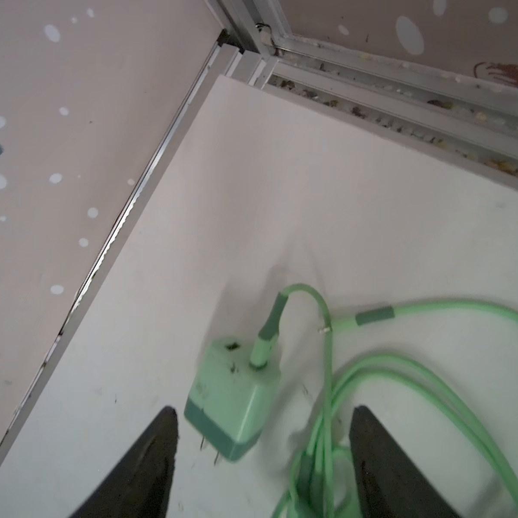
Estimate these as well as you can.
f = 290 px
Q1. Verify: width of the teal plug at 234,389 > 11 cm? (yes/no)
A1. no

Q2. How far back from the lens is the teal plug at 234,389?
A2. about 15 cm

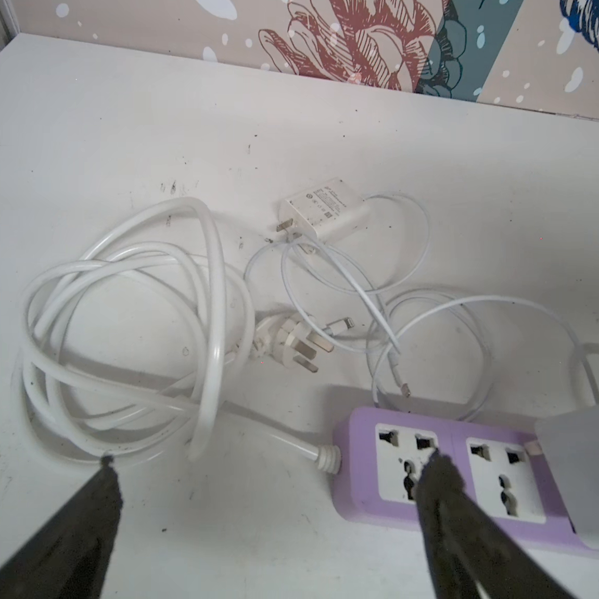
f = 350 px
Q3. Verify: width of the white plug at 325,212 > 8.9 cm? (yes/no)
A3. no

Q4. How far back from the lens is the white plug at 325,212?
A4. about 27 cm

